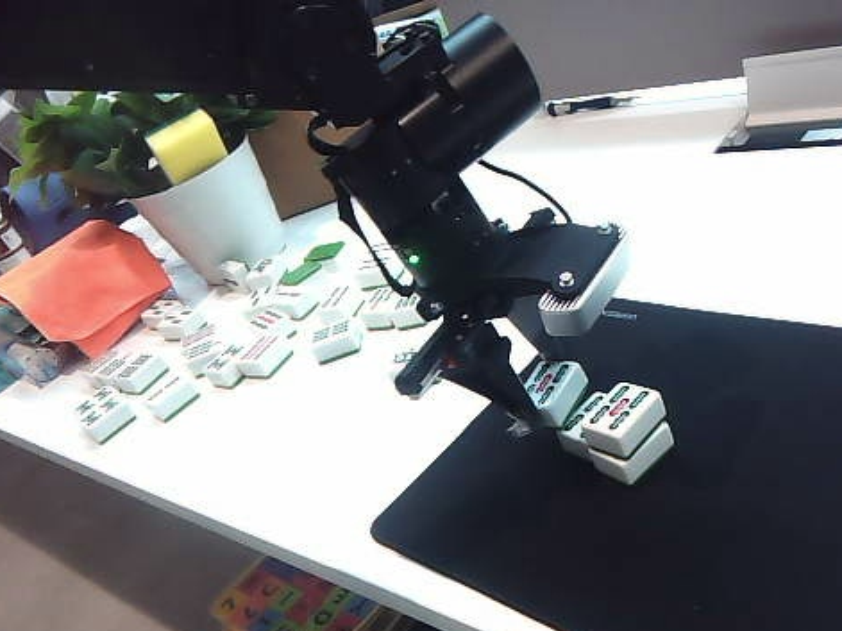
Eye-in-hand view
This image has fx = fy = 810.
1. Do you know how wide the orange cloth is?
I'd put it at 15 centimeters.
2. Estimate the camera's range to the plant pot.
Somewhere near 93 centimeters.
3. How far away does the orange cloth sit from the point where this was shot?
It's about 94 centimeters away.
